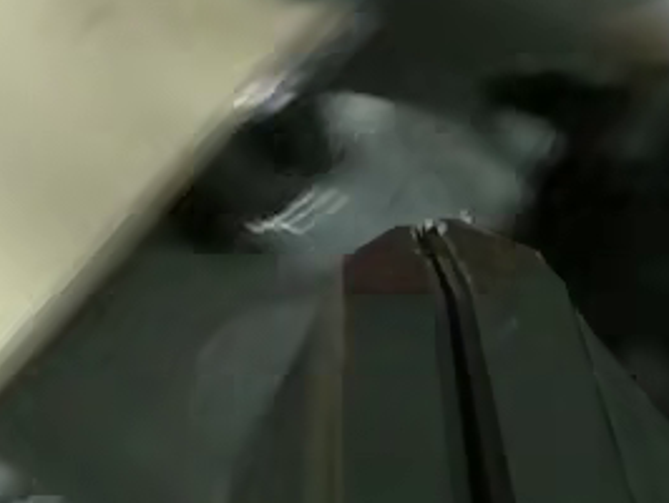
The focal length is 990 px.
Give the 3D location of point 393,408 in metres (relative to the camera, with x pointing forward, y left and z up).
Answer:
(0.067, -0.004, -0.010)

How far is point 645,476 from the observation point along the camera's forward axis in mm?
65

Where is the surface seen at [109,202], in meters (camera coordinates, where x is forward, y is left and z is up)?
(0.175, 0.040, 0.009)

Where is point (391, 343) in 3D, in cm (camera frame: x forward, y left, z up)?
(7.2, -0.4, -0.6)

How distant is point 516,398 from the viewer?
0.220 feet

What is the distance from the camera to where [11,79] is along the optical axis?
16.9 cm

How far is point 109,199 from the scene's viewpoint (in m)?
0.175

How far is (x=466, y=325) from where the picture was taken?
2.89 inches

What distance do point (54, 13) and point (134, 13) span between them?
1.5 centimetres

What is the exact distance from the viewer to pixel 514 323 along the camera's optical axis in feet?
0.240

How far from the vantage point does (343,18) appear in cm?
20.5

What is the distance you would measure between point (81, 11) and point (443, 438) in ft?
0.442

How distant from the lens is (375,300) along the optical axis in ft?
0.251

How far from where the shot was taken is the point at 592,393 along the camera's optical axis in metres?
0.069
